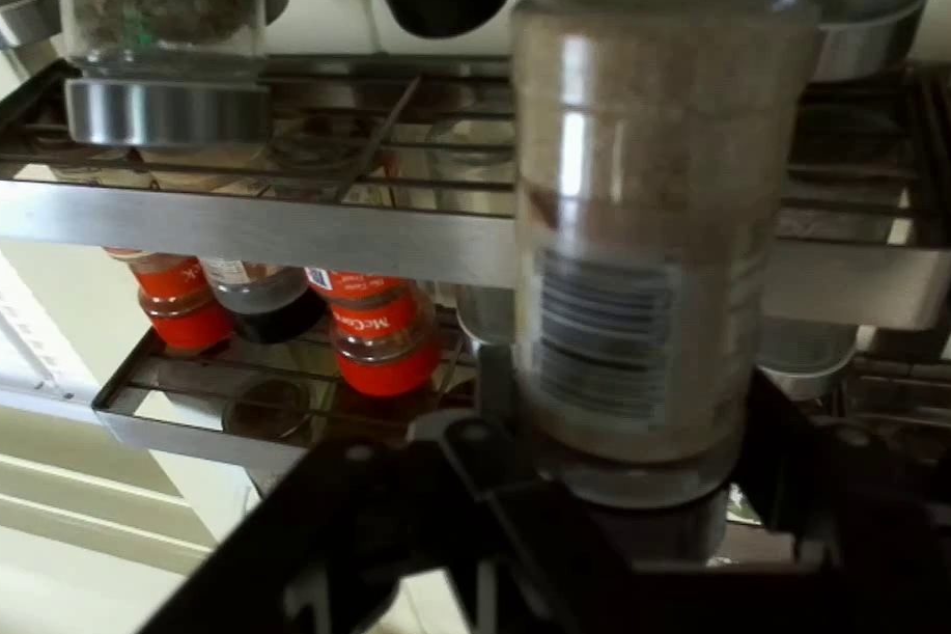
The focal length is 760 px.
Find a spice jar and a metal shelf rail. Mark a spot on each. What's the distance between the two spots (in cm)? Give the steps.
Spice jar: pixel (385, 328), depth ~ 29.3 cm
Metal shelf rail: pixel (417, 237), depth ~ 20.4 cm
Offset across the image ~ 3.3 cm
Depth offset = 29.3 - 20.4 = 8.9 cm
Straight-line distance = sqrt(offset across the image**2 + depth offset**2) = sqrt(3.3**2 + 8.9**2) = 9.5 cm
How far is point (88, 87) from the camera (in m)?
0.162
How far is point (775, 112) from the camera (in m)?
0.099
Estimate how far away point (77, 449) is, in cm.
78.9
